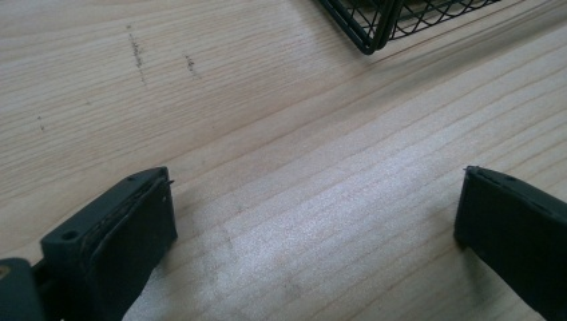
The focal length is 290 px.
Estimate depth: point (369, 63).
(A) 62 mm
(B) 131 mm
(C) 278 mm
(B)
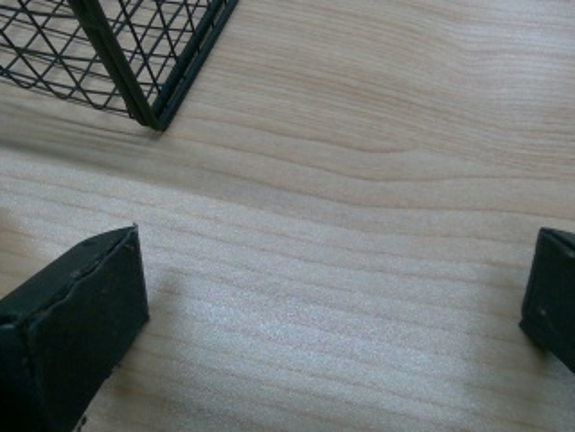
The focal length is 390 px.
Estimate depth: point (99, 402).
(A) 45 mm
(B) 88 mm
(B)
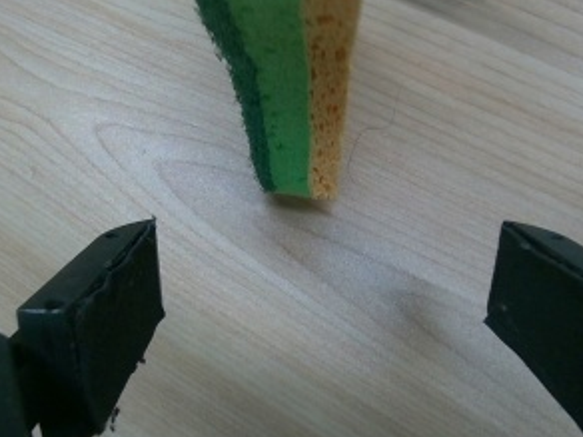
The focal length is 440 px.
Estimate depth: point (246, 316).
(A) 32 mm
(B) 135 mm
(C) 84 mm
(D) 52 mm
(B)
